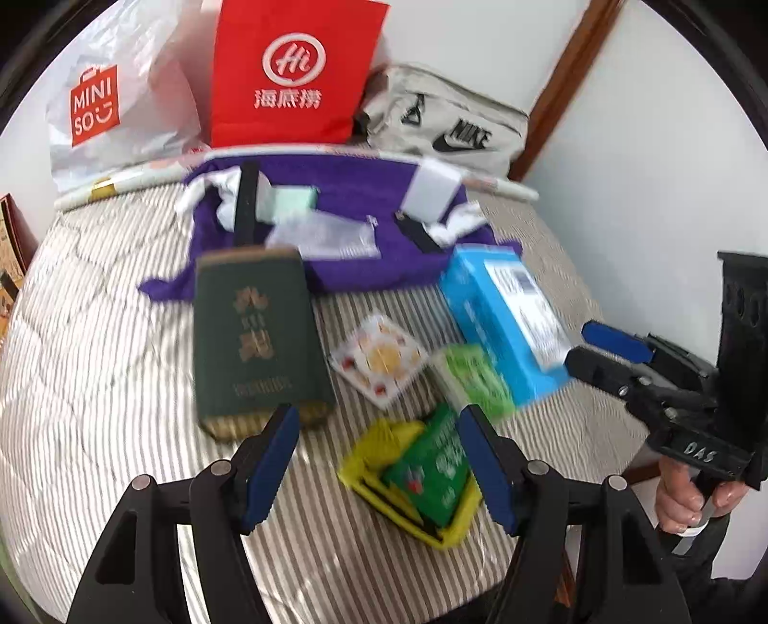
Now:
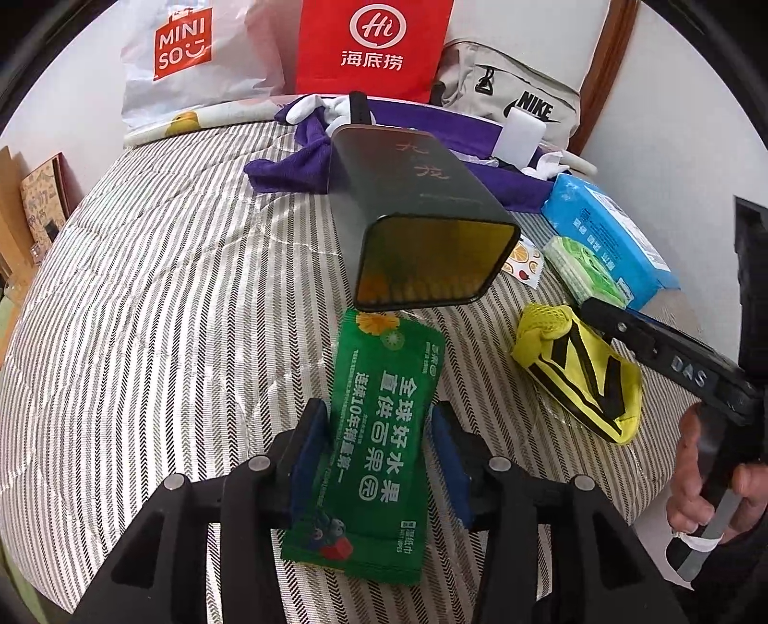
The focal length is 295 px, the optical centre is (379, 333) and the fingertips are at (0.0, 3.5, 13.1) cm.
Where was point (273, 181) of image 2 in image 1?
[162, 299]
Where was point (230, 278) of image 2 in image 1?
[136, 408]
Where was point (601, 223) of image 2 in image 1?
[489, 314]
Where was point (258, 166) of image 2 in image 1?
[145, 288]
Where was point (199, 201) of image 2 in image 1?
[110, 309]
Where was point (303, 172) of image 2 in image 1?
[182, 294]
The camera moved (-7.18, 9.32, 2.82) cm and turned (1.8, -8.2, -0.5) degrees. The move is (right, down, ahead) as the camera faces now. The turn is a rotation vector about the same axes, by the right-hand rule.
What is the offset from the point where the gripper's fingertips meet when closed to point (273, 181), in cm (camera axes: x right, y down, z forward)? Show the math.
Same point in image 1: (162, 299)
Lens distortion: too large to triangulate
Depth by eye: about 19.6 cm
Right of the camera: about -8.3 cm
Down from the camera: about -11.8 cm
From the fingertips = (right, down, depth) - fingertips = (-8.3, -11.8, 19.6) - (0.0, 3.5, 13.1) = (-8.3, -15.3, 6.5) cm
Between the fingers? no
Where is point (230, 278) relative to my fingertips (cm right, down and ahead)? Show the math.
Same point in image 1: (136, 408)
Lens distortion: too large to triangulate
Depth by eye: about 15.7 cm
Right of the camera: about -8.9 cm
Down from the camera: about -3.3 cm
From the fingertips = (right, down, depth) - fingertips = (-8.9, -3.3, 15.7) - (0.0, 3.5, 13.1) = (-8.9, -6.8, 2.6) cm
Between the fingers? no
